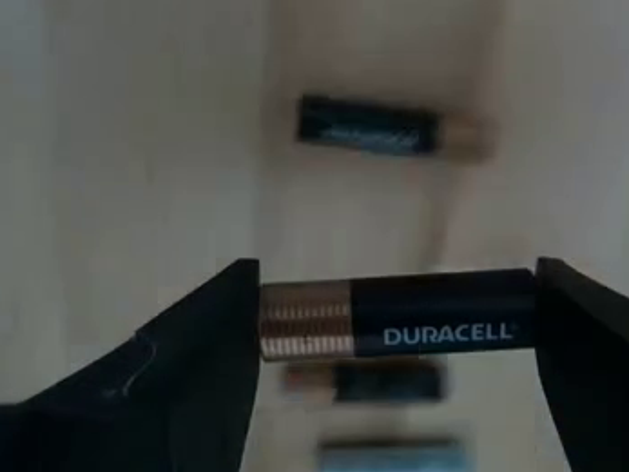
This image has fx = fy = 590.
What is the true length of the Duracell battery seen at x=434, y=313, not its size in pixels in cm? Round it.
4

